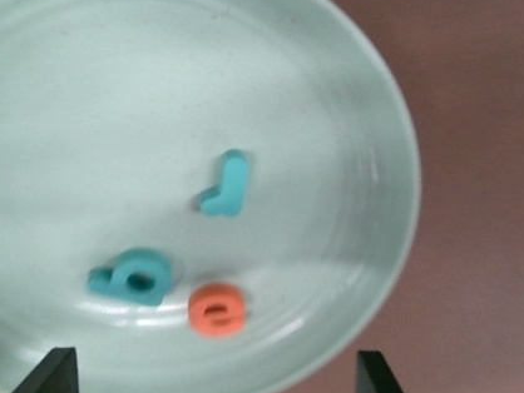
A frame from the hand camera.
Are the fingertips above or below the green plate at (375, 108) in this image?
below
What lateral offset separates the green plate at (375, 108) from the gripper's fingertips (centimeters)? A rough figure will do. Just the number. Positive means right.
+5
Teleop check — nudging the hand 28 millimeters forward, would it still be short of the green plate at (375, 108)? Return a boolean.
false
